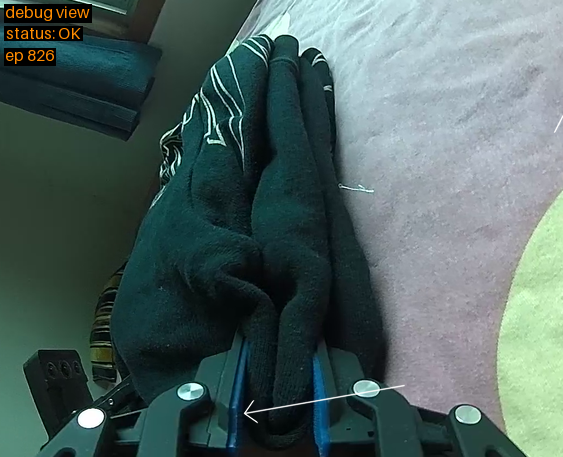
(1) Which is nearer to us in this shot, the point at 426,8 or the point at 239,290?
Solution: point at 239,290
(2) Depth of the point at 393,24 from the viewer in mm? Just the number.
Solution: 154
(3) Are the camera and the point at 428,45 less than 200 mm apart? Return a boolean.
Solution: True
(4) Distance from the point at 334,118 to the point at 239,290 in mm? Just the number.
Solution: 122
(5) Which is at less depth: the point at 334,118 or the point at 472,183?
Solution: point at 472,183
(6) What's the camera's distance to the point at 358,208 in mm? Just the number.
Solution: 142
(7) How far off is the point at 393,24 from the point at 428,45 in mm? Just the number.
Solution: 43
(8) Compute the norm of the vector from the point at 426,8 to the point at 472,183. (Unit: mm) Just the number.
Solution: 106
